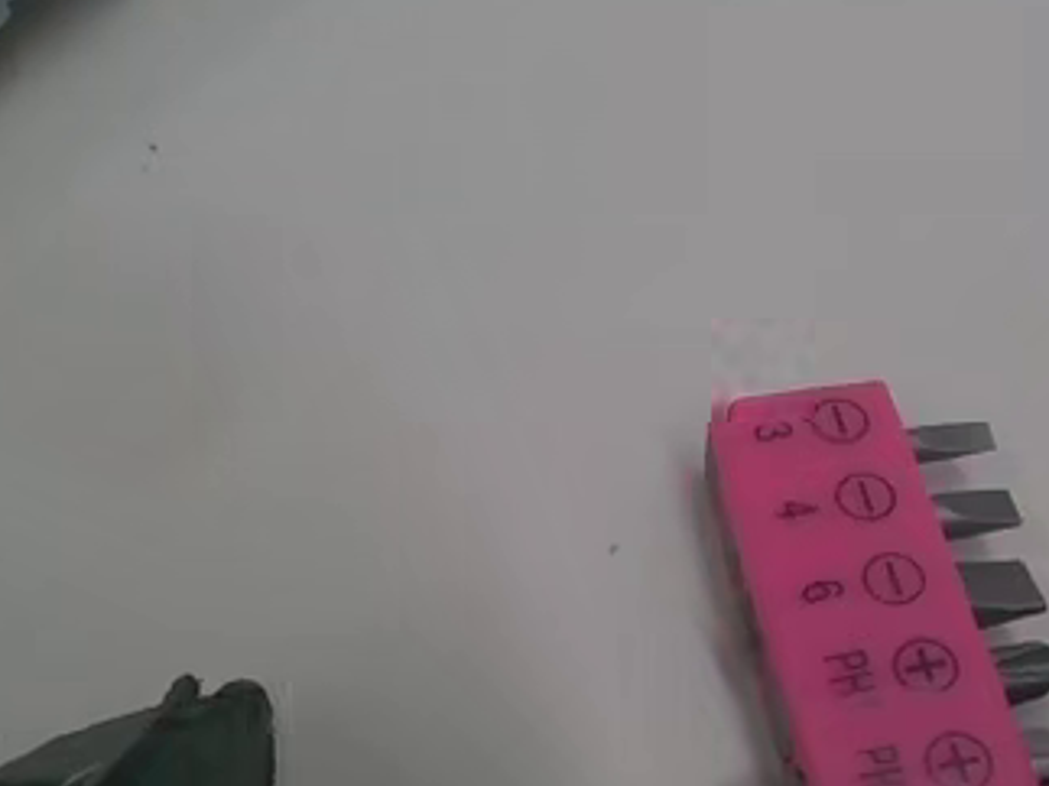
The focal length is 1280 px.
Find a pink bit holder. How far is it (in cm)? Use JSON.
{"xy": [897, 667], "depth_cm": 9.3}
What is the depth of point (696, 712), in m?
0.100
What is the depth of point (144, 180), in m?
0.132
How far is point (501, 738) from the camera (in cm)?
10.0
